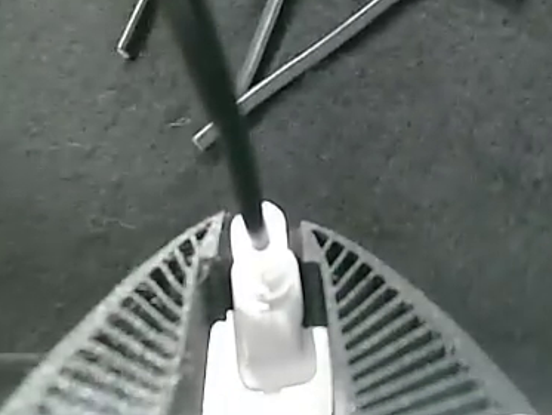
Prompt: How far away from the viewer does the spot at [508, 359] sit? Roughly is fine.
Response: About 15 cm

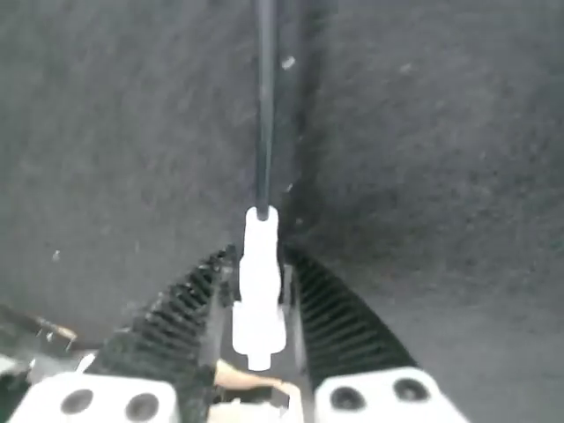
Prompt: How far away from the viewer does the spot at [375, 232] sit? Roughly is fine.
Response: About 12 cm

